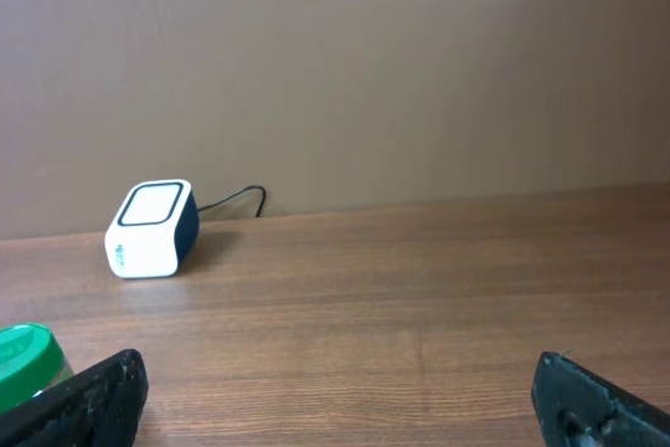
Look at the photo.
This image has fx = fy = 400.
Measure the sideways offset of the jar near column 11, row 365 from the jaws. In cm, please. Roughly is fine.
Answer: 21 cm left
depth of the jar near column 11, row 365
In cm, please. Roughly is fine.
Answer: 25 cm
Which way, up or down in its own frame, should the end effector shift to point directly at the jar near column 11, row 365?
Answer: down
